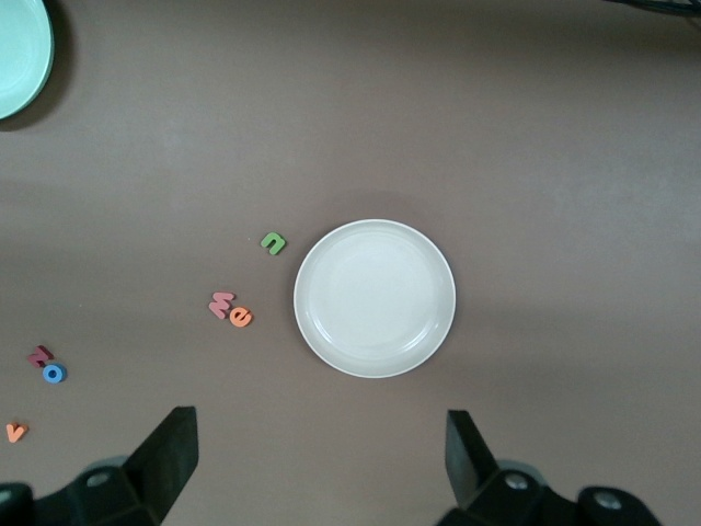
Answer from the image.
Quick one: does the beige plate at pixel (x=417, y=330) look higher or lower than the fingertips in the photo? higher
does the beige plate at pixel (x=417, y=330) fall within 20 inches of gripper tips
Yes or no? yes
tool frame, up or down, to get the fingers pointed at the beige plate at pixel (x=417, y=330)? down
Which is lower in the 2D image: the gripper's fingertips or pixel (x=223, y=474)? pixel (x=223, y=474)
